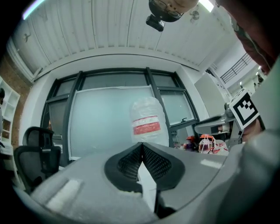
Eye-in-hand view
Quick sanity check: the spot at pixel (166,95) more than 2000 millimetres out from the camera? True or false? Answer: false
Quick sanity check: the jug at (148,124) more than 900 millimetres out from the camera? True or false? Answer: false
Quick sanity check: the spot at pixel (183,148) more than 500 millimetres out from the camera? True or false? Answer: true
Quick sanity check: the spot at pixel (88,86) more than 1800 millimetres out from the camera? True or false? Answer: false
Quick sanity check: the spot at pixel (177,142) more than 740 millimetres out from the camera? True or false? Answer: true
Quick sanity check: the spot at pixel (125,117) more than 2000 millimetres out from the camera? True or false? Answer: false
